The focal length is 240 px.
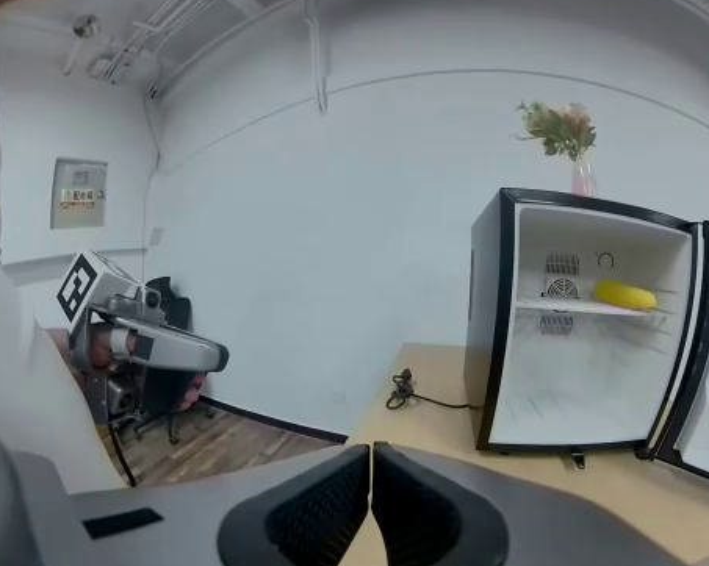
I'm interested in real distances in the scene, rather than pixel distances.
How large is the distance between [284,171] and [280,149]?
5.82 inches

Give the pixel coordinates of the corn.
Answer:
(626,294)

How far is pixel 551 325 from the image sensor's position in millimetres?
459

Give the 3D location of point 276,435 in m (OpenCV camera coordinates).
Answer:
(-0.554, 1.015, 1.365)

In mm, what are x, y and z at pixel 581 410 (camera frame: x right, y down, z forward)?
(522, 272, 352)

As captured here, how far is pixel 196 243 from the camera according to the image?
5.262 ft

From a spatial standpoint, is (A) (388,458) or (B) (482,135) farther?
(B) (482,135)

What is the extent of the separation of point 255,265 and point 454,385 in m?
1.256

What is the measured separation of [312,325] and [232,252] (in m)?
0.735

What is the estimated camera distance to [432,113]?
1.030 m

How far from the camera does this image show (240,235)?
1438 millimetres

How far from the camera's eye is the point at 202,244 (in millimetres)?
1577

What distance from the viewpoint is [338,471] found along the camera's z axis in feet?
0.242

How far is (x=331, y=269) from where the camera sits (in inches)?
48.17

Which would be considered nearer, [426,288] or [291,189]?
[426,288]

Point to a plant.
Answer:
(559, 125)

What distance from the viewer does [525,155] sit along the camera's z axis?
2.940 ft

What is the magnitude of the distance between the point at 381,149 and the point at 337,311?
0.846 meters

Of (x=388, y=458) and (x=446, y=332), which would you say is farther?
(x=446, y=332)
